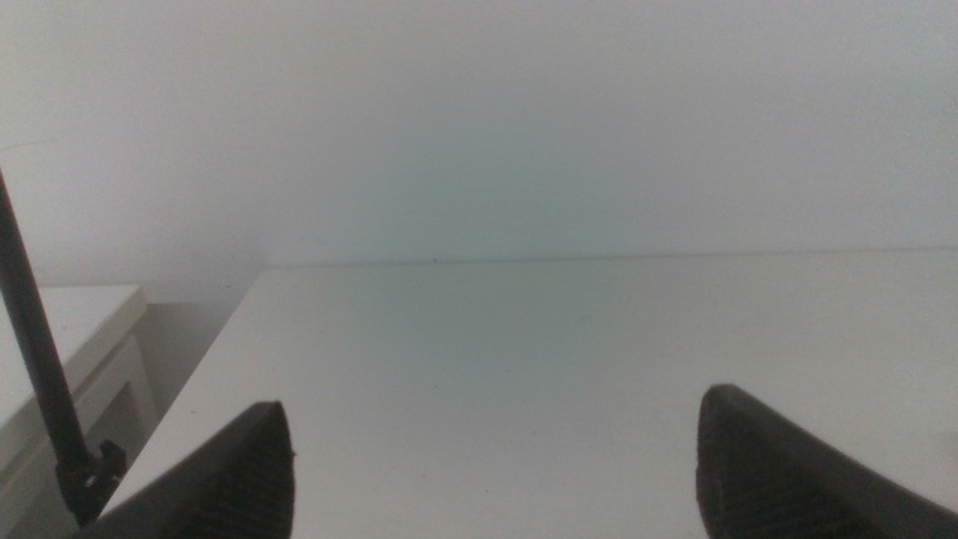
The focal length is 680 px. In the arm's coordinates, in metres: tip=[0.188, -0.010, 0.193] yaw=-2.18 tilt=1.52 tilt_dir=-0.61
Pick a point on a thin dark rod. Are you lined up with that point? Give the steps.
Thin dark rod: at (39, 373)
Spot straight below the gripper: below the image
Error right in the image ≈ -0.289 m
Error up in the image ≈ 0.280 m
Image right, in the arm's axes = (cos(yaw), sin(yaw)) = (cos(-2.18), sin(-2.18)) = (-0.572, -0.820)
Image up, in the arm's axes = (-sin(yaw), cos(yaw)) = (0.820, -0.572)
Move = error right × image right + error up × image up = -0.289 × (-0.572, -0.820) + 0.280 × (0.820, -0.572) = (0.395, 0.077) m
Goal = tip + move = (0.188, -0.010) + (0.395, 0.077) = (0.583, 0.067) m
Distance to move = √(0.395² + 0.077²) = 0.402 m
Lined up (within 0.02 m)? 0.402 ≥ 0.02, so no
